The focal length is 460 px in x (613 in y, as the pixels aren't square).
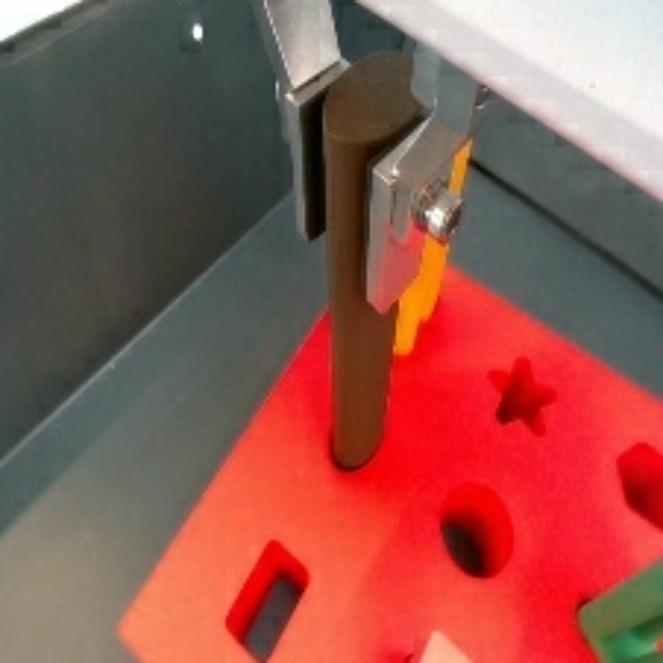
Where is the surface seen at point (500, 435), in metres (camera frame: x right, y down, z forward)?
(0.089, 0.041, 0.241)

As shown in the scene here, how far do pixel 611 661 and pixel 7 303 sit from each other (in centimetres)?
33.2

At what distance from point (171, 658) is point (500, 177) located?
1.190ft

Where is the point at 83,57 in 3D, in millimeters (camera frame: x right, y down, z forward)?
(-138, -115, 255)

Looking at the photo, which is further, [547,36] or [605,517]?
[605,517]

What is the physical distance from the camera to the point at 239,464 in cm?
23.3

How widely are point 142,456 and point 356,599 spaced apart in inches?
6.17

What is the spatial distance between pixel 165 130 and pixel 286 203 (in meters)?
0.114

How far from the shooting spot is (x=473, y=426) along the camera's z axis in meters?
0.243

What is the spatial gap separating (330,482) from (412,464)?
0.140ft

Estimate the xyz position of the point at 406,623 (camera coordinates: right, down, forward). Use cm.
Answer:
(3.3, 9.7, 20.0)

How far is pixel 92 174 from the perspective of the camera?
275 mm

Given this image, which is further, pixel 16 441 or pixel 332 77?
pixel 16 441

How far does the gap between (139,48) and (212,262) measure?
123 millimetres

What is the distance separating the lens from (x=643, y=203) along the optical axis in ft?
1.130

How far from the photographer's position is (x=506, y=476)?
231 millimetres

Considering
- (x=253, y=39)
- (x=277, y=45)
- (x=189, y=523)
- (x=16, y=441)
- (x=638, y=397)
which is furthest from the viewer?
(x=253, y=39)

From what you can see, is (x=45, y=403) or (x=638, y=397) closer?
(x=638, y=397)

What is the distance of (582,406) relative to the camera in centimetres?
24.9

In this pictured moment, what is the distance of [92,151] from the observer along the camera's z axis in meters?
0.271

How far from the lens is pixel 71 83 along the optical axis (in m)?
0.254

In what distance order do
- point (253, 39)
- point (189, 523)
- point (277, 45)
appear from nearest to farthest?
1. point (277, 45)
2. point (189, 523)
3. point (253, 39)

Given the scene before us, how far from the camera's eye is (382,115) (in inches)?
4.74
